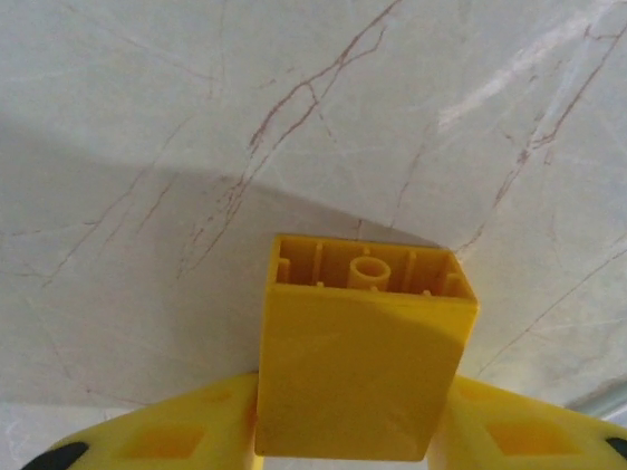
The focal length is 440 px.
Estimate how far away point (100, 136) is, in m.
0.065
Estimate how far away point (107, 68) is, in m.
0.060
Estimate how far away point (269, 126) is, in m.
0.066
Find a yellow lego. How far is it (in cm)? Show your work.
Position in the image: (368, 322)
Edges: (262, 344), (458, 360)
Span in pixels = √((458 − 262)² + (360 − 344)²) = 197 px
True span ≈ 3.2 cm
Distance from the camera = focal length × true span / span in pixels = 440 × 3.2 / 197 = 7.1 cm
